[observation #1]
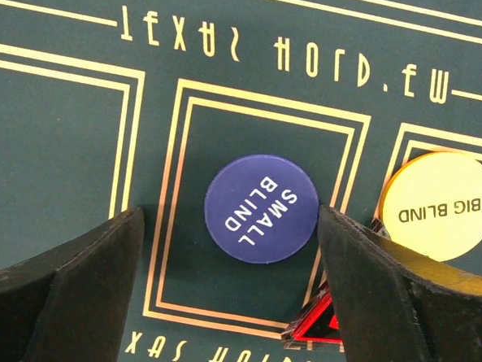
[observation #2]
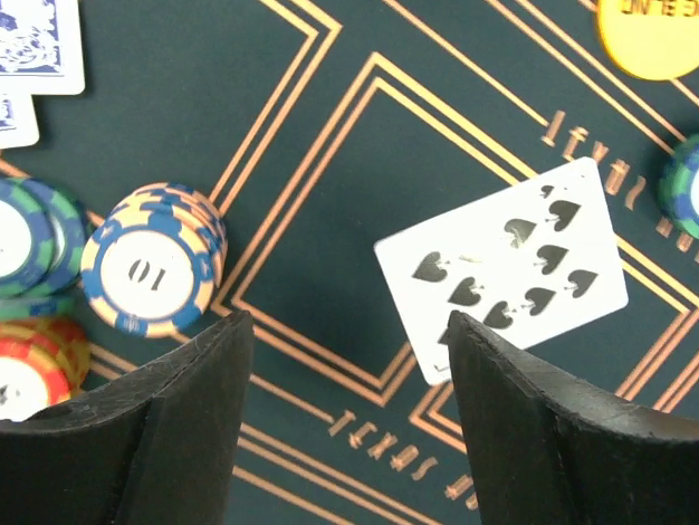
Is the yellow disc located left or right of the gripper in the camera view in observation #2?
Right.

